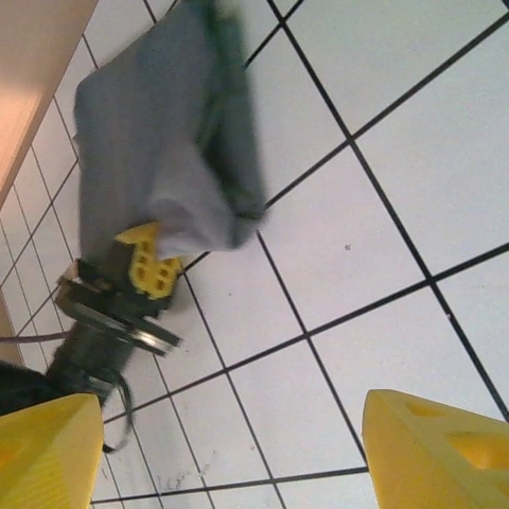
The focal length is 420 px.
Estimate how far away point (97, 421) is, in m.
0.09
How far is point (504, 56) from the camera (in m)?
0.20
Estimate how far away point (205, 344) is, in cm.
39.1
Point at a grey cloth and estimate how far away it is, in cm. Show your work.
Position in the image: (167, 140)
Opposite edges: (147, 33), (177, 255)
Span in pixels = sqrt((177 - 147)^2 + (255 - 33)^2) = 224 px
Actual span: about 18.9 cm
Depth = focal length * actual span / span in pixels = 420 * 18.9 / 224 = 35.4 cm
